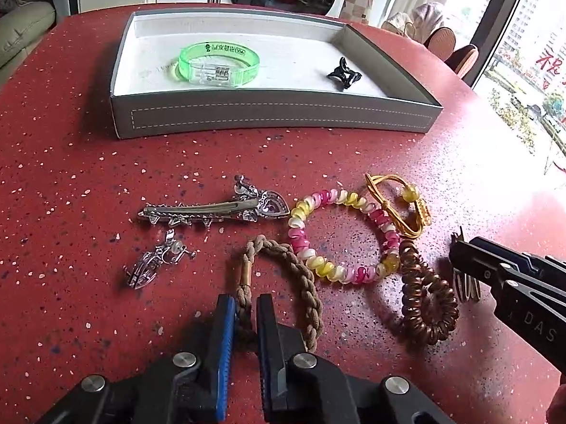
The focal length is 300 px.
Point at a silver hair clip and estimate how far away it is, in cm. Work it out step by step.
Pixel: (166, 253)
Endpoints: (132, 288), (182, 242)
Span in pixels = √((182 − 132)² + (288 − 242)²) = 68 px
Physical span ≈ 3.2 cm
Depth = focal length × physical span ÷ span in pixels = 300 × 3.2 ÷ 68 = 14.1 cm
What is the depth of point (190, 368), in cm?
7.3
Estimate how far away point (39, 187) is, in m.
0.156
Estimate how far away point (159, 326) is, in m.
0.124
